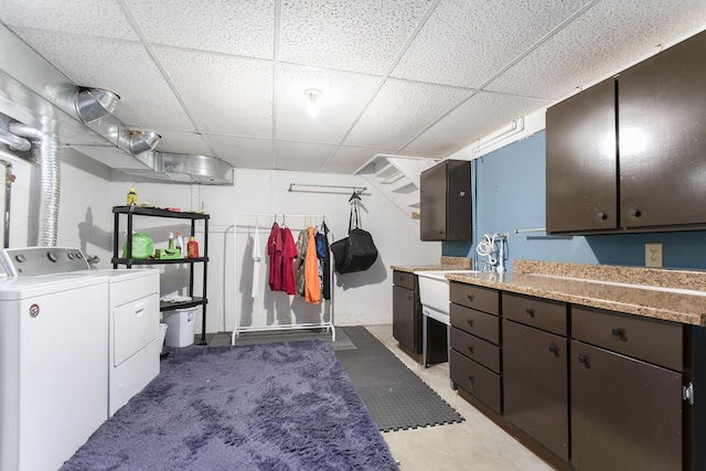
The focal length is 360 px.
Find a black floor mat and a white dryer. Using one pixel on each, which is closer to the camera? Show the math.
Black floor mat: pixel (392, 386), depth ≈ 252.8 cm
White dryer: pixel (130, 331), depth ≈ 224.6 cm
Depths: 224.6 < 252.8
Closer: white dryer
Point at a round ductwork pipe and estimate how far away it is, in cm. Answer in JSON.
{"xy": [95, 104], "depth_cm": 216.2}
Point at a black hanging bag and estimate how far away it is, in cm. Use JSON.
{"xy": [354, 248], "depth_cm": 377.3}
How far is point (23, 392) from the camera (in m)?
1.519
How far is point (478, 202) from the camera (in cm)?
311.8
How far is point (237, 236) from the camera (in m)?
3.923
